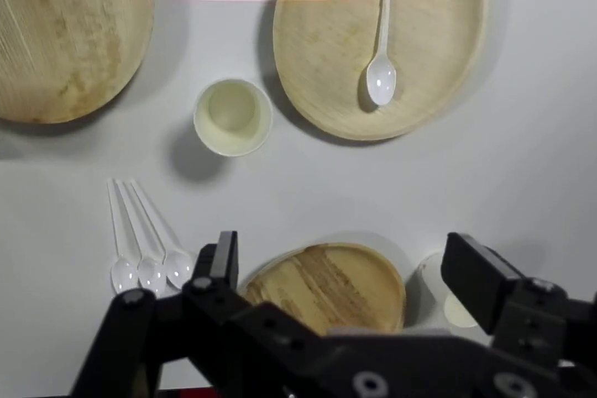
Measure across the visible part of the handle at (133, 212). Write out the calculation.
Actual span: about 12.0 cm
Edge pixels: (119, 181), (157, 262)
Span in the image = sqrt((157 - 119)^2 + (262 - 181)^2) = 89 px
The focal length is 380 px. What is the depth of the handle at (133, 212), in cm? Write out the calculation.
Depth = focal length * actual span / span in the image = 380 * 12.0 / 89 = 51.2 cm
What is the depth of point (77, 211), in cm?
47.9
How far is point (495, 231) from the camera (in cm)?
55.2
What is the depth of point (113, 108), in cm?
44.0
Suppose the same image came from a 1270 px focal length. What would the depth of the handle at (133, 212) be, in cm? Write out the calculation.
Depth = focal length * actual span / span in the image = 1270 * 12.0 / 89 = 171.2 cm
